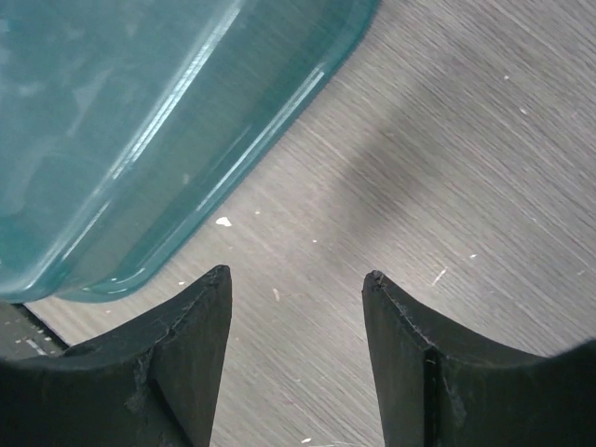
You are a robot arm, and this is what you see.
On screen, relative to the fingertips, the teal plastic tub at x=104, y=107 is higher.
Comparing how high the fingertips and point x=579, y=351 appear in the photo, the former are higher.
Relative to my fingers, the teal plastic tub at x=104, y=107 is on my left.
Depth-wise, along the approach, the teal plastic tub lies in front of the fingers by 17 cm.
